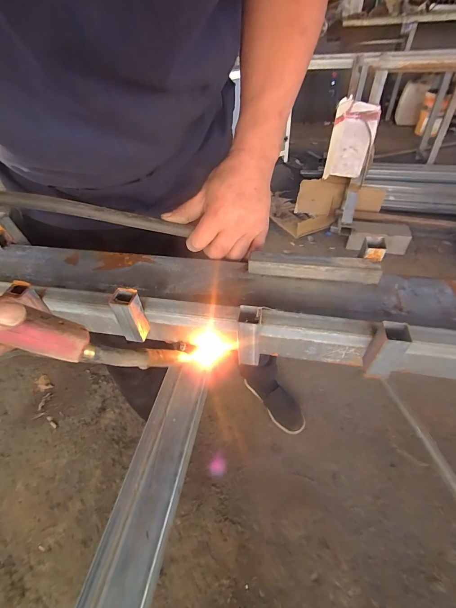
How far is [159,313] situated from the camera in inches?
11.66

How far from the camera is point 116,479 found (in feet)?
2.910

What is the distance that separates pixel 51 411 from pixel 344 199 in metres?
1.759

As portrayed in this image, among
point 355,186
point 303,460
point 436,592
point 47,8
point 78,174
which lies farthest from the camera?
point 355,186

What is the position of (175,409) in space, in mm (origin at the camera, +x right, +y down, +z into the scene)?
(-58, 116, 319)

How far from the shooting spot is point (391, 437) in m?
0.923

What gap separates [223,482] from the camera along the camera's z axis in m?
0.861

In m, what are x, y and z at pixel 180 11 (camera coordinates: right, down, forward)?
(-0.030, -0.188, 0.186)

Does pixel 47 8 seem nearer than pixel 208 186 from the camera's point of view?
Yes

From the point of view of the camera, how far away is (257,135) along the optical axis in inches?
12.88

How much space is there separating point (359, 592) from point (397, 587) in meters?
0.088

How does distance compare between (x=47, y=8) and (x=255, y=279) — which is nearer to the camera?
(x=47, y=8)

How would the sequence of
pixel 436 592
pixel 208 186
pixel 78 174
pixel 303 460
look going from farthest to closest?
1. pixel 303 460
2. pixel 436 592
3. pixel 208 186
4. pixel 78 174

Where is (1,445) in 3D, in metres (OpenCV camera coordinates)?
(-0.766, 0.479, 0.979)

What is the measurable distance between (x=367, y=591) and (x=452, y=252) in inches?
59.70

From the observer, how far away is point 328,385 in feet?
3.397

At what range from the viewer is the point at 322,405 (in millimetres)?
993

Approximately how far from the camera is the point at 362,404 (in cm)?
98.8

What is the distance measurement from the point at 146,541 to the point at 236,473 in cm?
70.6

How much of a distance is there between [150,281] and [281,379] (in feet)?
2.714

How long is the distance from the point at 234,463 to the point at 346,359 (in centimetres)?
70.6

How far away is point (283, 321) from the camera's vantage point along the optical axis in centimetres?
28.0

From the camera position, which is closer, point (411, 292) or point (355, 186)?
point (411, 292)
